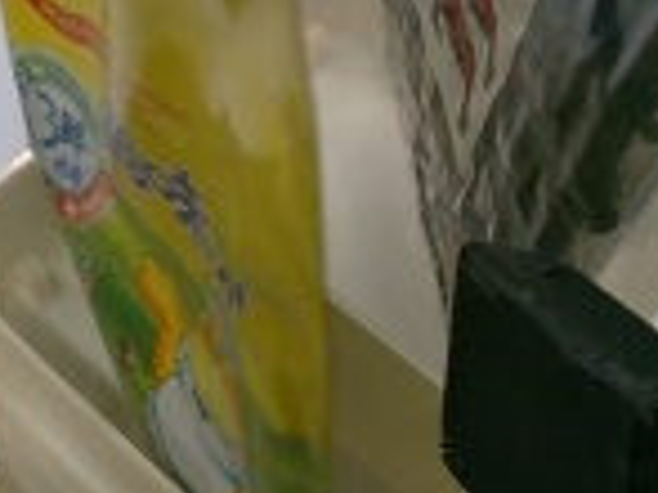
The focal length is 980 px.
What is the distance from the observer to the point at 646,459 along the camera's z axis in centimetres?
7.5

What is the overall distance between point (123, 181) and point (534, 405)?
0.337ft

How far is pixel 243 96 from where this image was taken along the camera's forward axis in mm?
112

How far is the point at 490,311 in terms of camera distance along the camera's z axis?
3.81 inches

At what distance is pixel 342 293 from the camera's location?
29.9cm

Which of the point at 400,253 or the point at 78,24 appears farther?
the point at 400,253

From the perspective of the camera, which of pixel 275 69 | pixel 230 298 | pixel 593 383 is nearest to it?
pixel 593 383

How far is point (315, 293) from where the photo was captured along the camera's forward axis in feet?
0.377

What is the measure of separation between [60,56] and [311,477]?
0.103m

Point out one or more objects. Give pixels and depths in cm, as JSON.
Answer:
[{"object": "glossy yellow plastic pouch", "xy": [172, 159], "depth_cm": 14.0}]

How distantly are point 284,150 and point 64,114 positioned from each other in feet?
0.353

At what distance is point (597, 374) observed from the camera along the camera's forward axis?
0.080 metres

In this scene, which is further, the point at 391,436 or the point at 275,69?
the point at 391,436

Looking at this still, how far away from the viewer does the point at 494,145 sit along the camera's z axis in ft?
0.641

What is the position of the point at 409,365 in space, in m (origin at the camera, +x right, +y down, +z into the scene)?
(0.016, 0.026, 0.219)

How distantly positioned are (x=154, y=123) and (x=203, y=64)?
0.023 meters

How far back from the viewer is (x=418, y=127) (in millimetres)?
245

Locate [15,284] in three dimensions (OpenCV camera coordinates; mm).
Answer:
(-89, 11, 265)
